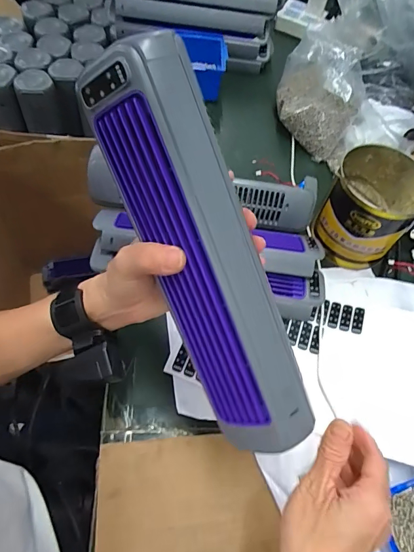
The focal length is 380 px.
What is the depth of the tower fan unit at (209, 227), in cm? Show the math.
Edges: (122, 37), (268, 452)
Physical size ≈ 31.6 cm
Size in the image = √((268 - 122)² + (452 - 37)²) = 440 px
Depth = focal length × physical size / size in the image = 380 × 31.6 / 440 = 27.3 cm
